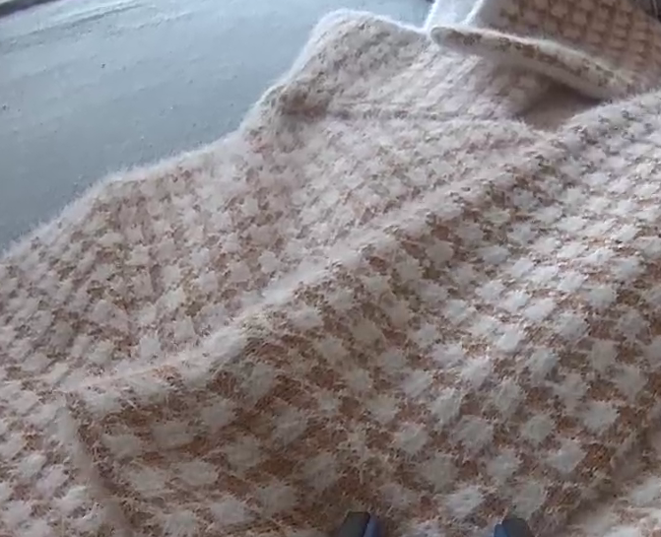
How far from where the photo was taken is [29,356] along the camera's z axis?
219mm

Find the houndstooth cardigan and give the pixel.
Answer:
(510, 272)

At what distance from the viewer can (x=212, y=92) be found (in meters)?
0.40

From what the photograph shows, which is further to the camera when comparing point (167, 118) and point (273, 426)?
point (167, 118)

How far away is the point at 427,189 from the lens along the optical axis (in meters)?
0.25

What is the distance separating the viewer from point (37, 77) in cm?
48.1

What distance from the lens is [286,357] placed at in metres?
0.18

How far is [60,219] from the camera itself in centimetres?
27.4

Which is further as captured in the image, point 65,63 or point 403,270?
point 65,63

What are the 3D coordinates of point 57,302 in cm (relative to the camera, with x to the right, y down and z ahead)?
(-9.1, 0.9, 23.4)

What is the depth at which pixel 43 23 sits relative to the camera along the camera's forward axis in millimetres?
622

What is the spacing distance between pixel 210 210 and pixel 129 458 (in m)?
0.12

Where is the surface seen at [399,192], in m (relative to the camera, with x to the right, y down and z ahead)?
(0.023, -0.026, 0.251)

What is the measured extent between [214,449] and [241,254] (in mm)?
86

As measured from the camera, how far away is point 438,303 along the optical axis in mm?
195

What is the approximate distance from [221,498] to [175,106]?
278 millimetres

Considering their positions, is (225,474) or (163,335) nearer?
(225,474)

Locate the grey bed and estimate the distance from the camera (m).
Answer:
(56, 96), 0.440 m

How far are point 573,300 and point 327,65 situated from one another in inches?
7.75
